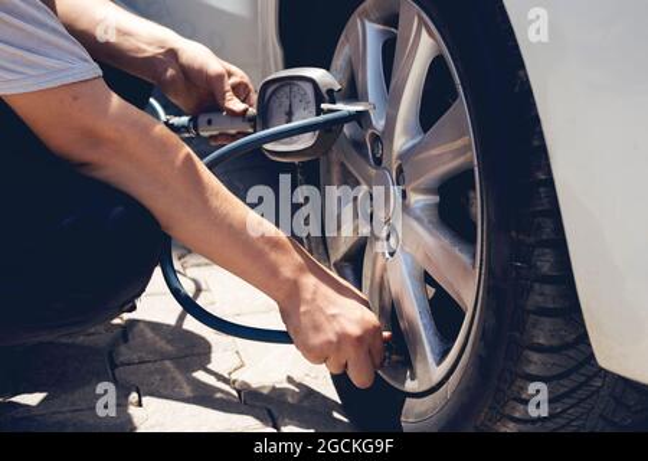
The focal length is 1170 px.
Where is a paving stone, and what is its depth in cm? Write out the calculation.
Location: (203, 417)
Opposite edges: (144, 411), (271, 419)
Span in pixels = √((271 - 144)² + (419 - 411)²) = 127 px
Actual span ≈ 15.0 cm
Depth = focal length · actual span / span in pixels = 1170 · 15.0 / 127 = 138.2 cm
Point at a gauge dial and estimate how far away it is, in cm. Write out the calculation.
Location: (291, 111)
Opposite edges: (290, 82), (291, 149)
Span in pixels = √((291 - 290)² + (149 - 82)²) = 67 px
Actual span ≈ 7.2 cm
Depth = focal length · actual span / span in pixels = 1170 · 7.2 / 67 = 125.7 cm
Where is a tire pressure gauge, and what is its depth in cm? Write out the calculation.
Location: (297, 107)
Opposite edges: (294, 160), (300, 68)
Span in pixels = √((300 - 294)² + (160 - 68)²) = 92 px
Actual span ≈ 10.0 cm
Depth = focal length · actual span / span in pixels = 1170 · 10.0 / 92 = 127.2 cm
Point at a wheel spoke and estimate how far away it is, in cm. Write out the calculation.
Location: (415, 319)
Opposite edges: (399, 252), (431, 385)
Span in pixels = √((431 - 399)² + (385 - 252)²) = 137 px
Actual span ≈ 14.6 cm
Depth = focal length · actual span / span in pixels = 1170 · 14.6 / 137 = 124.7 cm
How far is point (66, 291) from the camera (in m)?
1.155
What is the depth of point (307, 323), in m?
1.115
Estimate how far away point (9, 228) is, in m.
1.132
